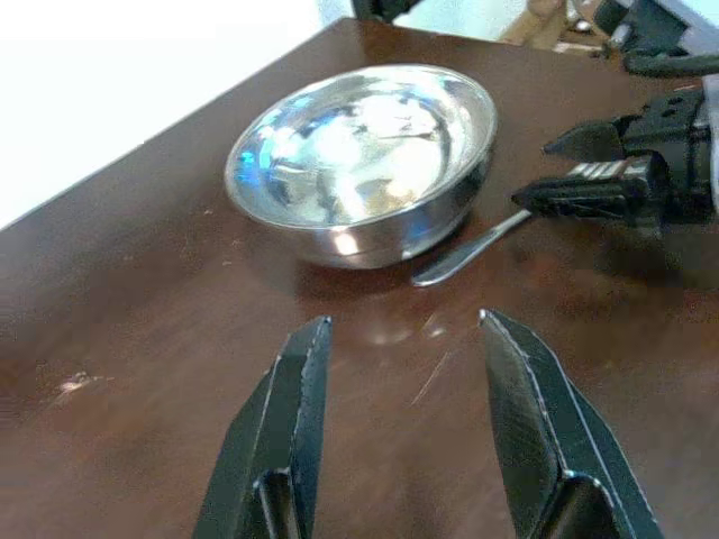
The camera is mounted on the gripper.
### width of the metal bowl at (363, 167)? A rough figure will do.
16 cm

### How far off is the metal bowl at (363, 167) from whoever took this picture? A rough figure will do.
31 cm

